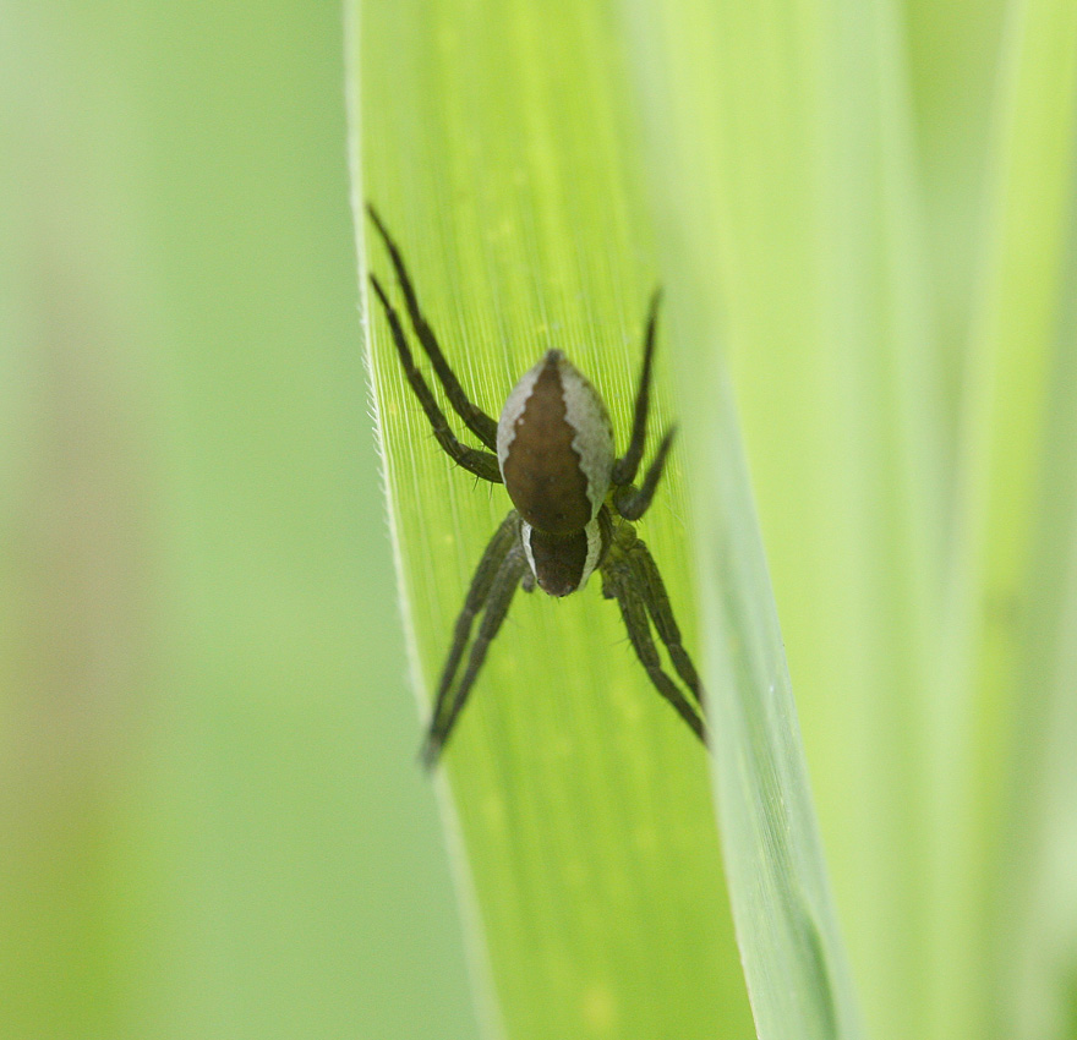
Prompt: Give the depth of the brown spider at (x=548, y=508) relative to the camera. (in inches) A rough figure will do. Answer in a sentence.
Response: The estimated depth of the brown spider at (x=548, y=508) from the camera is 3 in.

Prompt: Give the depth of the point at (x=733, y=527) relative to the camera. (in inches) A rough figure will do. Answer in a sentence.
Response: The estimated depth of the point at (x=733, y=527) from the camera is 2 in.

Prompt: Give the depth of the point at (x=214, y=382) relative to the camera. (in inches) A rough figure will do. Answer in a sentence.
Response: The estimated depth of the point at (x=214, y=382) from the camera is 3 in.

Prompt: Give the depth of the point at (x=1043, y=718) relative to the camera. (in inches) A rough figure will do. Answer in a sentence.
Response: The estimated depth of the point at (x=1043, y=718) from the camera is 3 in.

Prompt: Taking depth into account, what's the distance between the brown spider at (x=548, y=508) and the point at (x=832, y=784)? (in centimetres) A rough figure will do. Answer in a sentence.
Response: The direct distance between the brown spider at (x=548, y=508) and the point at (x=832, y=784) works out to 2 cm.

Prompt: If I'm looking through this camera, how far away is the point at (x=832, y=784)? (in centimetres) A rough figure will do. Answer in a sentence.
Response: Looking through the camera, the point at (x=832, y=784) is about 7 cm away.

